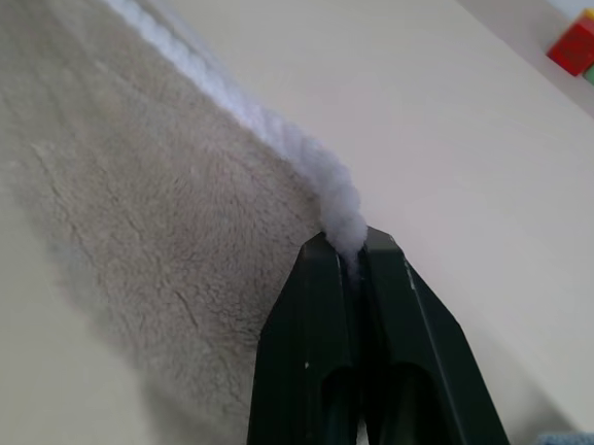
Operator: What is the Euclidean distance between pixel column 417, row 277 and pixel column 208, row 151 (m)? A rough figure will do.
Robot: 0.07 m
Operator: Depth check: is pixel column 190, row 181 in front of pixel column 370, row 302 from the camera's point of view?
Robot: no
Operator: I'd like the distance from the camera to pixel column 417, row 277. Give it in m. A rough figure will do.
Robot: 0.07 m
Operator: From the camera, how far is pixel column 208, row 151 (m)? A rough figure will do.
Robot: 0.11 m
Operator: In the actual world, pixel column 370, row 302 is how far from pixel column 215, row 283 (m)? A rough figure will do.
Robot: 0.04 m
